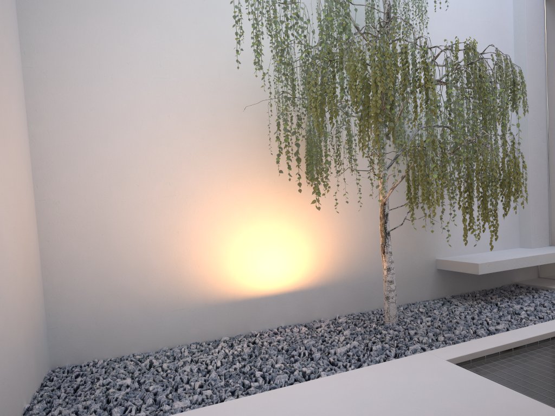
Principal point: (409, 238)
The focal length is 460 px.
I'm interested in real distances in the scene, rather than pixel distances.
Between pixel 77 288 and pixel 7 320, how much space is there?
975 millimetres

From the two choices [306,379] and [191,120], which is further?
[191,120]

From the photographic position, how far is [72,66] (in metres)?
3.13

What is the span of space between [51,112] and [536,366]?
3592mm

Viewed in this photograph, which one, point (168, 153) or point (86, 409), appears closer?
point (86, 409)

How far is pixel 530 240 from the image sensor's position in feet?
16.8

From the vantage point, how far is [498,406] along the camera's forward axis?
205cm

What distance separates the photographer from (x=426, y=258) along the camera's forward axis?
15.2ft

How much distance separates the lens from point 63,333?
3152 millimetres

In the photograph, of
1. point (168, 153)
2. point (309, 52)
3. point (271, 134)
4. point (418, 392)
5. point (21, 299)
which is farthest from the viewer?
point (271, 134)

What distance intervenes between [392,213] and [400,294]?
81 centimetres

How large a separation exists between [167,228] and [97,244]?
1.48 feet

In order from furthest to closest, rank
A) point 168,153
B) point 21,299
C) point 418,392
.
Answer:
point 168,153, point 21,299, point 418,392

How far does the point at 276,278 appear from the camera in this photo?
12.7 ft

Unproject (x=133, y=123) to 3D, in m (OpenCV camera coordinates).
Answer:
(-2.00, -0.84, 3.32)

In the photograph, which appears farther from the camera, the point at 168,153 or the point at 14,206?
the point at 168,153

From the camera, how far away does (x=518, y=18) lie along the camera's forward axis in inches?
198

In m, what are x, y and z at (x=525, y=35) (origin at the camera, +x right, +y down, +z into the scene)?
(1.26, -2.22, 4.97)

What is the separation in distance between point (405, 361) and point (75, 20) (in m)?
3.24

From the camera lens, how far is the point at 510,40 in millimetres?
5101

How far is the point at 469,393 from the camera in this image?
2211mm

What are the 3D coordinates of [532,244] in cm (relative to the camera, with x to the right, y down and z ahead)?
(142, 6, 511)

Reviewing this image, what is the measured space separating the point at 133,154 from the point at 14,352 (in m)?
1.56
